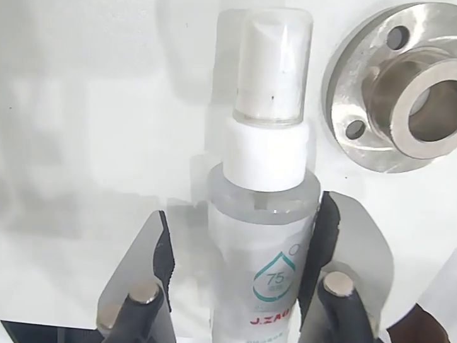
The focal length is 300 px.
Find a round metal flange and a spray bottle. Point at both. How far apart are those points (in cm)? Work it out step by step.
Round metal flange: at (412, 82), depth ≈ 8.1 cm
Spray bottle: at (263, 193), depth ≈ 9.3 cm
Gap across the image ≈ 5.0 cm
Depth gap = 9.3 − 8.1 = 1.2 cm
Total distance = √(gap across the image² + depth gap²) = √(5.0² + 1.2²) = 5.1 cm
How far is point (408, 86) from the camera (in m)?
0.08
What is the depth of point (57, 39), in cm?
9.6
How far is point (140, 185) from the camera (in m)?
0.13
